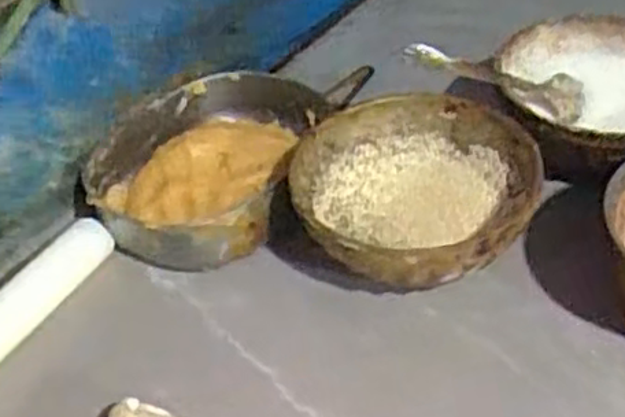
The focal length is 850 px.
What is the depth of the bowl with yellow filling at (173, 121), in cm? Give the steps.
Opposite edges: (244, 70), (143, 262)
Physical size ≈ 15.3 cm
Apparent size = √((244 − 143)² + (262 − 70)²) = 217 px
Distance = focal length × physical size ÷ apparent size = 850 × 15.3 ÷ 217 = 59.9 cm
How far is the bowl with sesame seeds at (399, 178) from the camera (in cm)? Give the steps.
Opposite edges: (287, 183), (543, 183)
Physical size ≈ 16.6 cm
Apparent size = 543 − 287 = 256 px
Distance = focal length × physical size ÷ apparent size = 850 × 16.6 ÷ 256 = 55.1 cm
